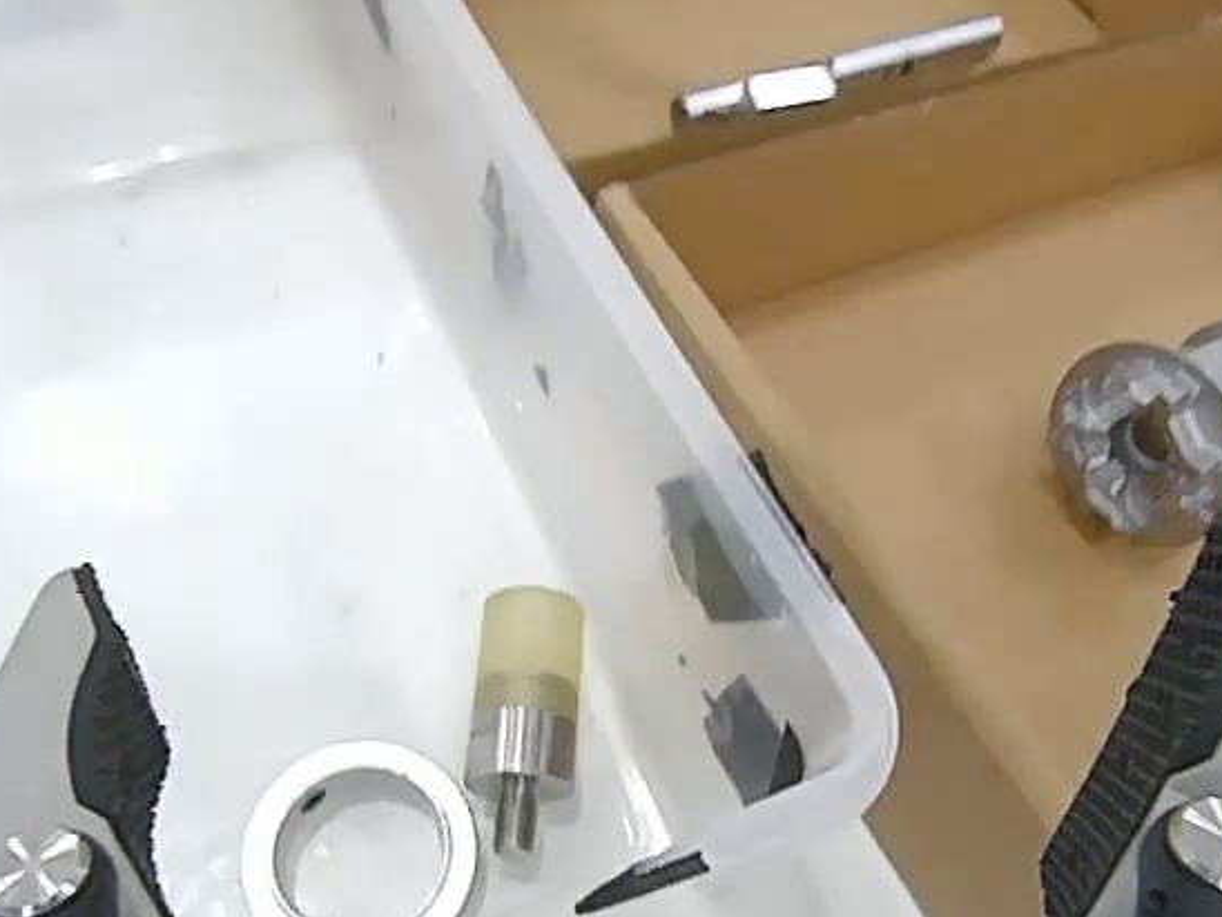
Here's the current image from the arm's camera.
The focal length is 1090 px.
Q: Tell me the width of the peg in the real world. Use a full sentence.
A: The span of the peg from edge to edge is 2.4 centimeters.
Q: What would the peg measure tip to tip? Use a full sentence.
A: At its longest, the peg measures roughly 6.2 centimeters.
